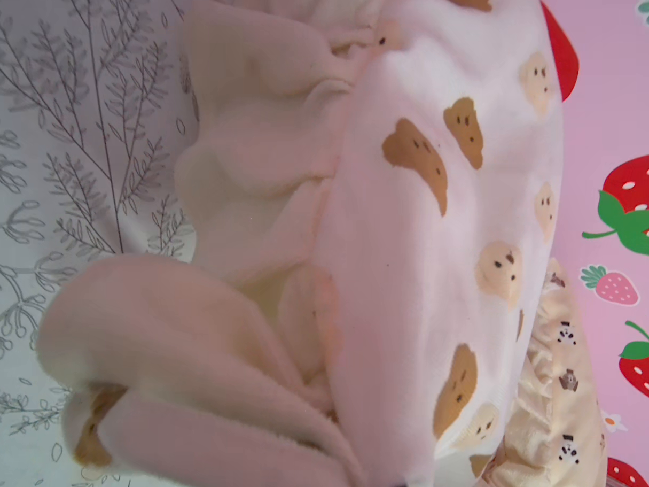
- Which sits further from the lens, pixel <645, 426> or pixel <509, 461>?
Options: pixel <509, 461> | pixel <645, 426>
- pixel <645, 426>
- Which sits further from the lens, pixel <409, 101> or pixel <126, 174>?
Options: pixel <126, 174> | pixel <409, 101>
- pixel <126, 174>
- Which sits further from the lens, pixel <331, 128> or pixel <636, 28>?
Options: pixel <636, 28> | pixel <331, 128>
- pixel <636, 28>
